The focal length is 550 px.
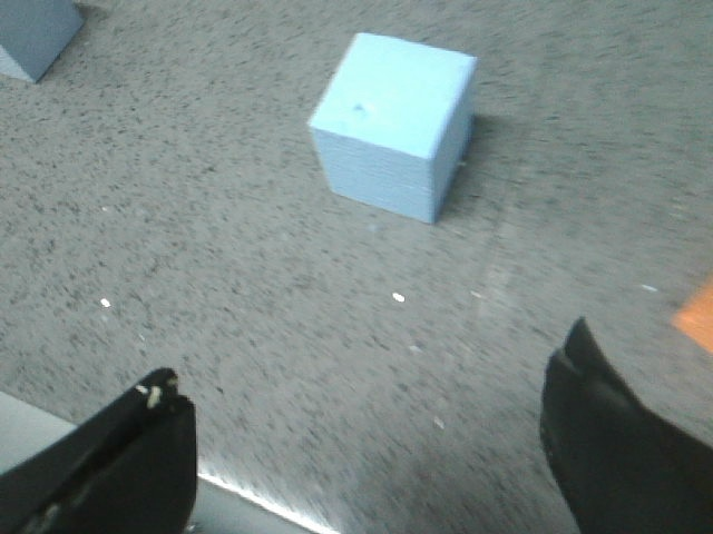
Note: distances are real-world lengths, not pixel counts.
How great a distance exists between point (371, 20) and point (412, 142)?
15.7 centimetres

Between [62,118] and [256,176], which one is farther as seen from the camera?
[62,118]

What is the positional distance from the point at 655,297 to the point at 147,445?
237 mm

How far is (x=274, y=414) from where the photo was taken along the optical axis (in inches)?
10.02

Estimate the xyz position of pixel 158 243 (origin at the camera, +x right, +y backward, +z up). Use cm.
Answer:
(-10.7, -30.3, 0.6)

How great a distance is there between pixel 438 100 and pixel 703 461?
19.8cm

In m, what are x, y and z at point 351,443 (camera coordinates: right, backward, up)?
(-0.001, -0.245, -0.084)

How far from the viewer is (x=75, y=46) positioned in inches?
15.02

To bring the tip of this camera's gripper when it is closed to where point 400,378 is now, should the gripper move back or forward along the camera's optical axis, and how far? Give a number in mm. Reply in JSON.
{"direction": "forward", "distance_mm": 138}

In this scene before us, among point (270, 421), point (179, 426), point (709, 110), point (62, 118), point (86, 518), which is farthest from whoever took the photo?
point (62, 118)

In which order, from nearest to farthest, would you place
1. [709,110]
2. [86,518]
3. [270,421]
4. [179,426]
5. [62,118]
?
[86,518], [179,426], [270,421], [709,110], [62,118]

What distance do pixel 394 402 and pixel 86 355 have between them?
0.157m

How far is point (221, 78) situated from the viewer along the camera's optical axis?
1.149 feet

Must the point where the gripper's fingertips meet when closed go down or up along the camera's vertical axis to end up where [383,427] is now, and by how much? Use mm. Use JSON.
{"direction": "down", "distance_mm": 46}

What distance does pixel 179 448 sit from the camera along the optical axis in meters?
0.110

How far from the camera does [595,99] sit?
30.8 cm

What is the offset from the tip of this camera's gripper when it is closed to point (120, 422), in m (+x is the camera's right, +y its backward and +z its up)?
(-0.041, 0.027, 0.005)

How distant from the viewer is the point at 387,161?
25.1 cm

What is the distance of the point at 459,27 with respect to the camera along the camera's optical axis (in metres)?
0.345

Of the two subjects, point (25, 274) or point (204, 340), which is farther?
point (25, 274)

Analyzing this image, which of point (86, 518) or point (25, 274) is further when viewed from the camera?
point (25, 274)

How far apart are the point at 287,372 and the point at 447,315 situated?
8.1 cm

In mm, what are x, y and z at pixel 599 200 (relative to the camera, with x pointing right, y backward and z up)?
(125, -280, 27)

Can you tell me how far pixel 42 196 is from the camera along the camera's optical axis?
32.8 centimetres

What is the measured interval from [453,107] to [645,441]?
0.630 ft

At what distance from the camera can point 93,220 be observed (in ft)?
1.033

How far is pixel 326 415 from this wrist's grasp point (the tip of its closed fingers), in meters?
0.142
